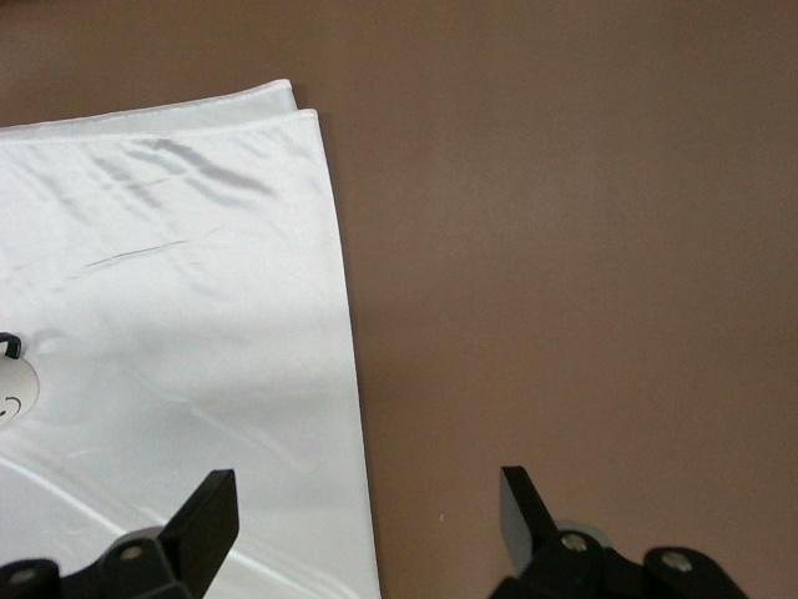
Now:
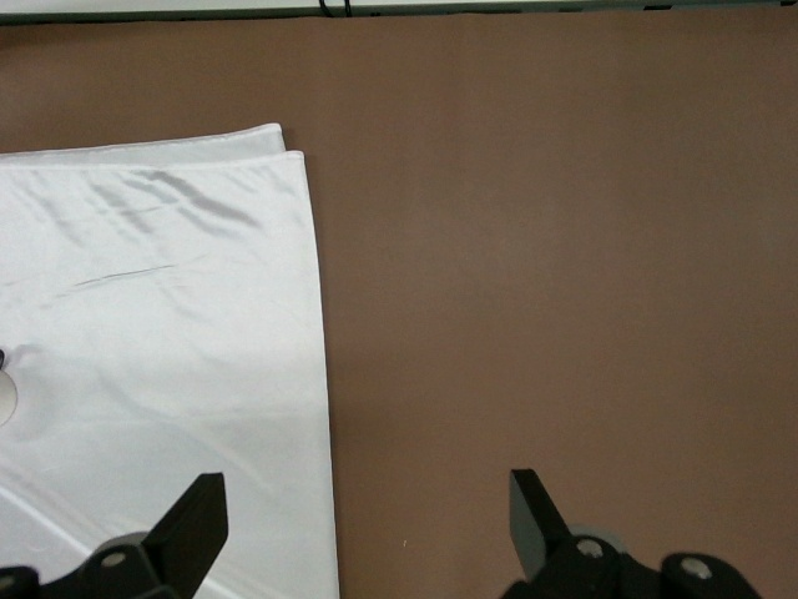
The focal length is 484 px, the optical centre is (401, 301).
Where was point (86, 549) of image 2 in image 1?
[120, 532]
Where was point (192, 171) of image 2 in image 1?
[198, 137]
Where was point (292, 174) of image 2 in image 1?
[306, 135]
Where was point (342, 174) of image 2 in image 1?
[359, 132]
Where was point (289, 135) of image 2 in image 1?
[301, 92]
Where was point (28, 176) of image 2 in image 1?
[25, 152]
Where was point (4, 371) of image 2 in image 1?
[23, 358]
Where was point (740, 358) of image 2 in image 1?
out of view
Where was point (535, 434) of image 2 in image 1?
[575, 403]
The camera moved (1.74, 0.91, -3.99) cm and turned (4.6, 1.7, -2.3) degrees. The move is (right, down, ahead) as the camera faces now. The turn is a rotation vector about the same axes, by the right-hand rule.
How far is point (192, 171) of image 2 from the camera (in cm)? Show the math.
Same point in image 1: (198, 137)
Lens distortion: small
Without the rotation = (198, 137) rotated by (-4.6, -1.7, 2.3) degrees = (192, 169)
Disparity in y = 169 - 171 = -2 px, too small to triangulate
Estimated depth: about 63.0 cm
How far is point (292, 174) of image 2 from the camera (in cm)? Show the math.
Same point in image 1: (306, 135)
Lens distortion: small
Without the rotation = (306, 135) rotated by (-4.6, -1.7, 2.3) degrees = (299, 173)
Disparity in x = 299 - 292 = 7 px, too small to triangulate
Estimated depth: about 63.0 cm
